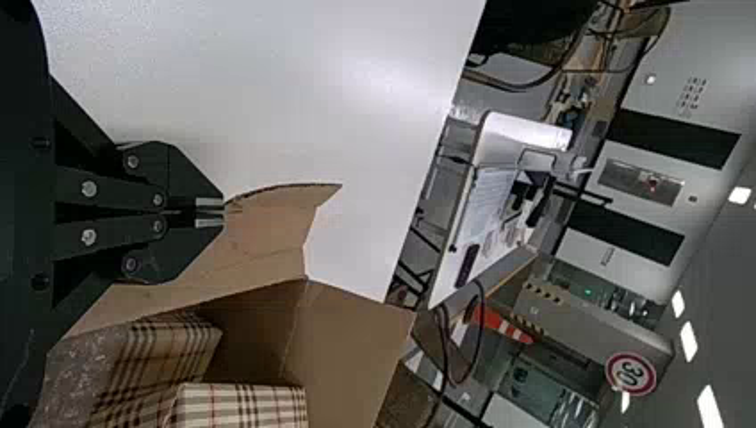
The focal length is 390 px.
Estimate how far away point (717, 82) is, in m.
7.144
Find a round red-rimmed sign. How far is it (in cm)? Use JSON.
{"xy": [632, 371], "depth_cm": 401.5}
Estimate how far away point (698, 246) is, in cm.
775.4
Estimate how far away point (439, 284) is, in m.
1.135
